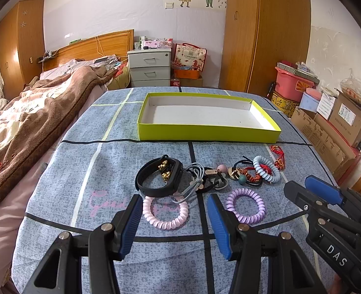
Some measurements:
Q: Tell me the distance from the camera to the desk at 103,161. Report lengths in m.
A: 0.213
Q: Tell me the distance from the camera to the empty lime-green shallow cardboard box at 208,134. Report lengths in m.
A: 0.253
Q: Tell me the distance from the camera to the point at 233,171. Report lengths in m.
A: 0.209
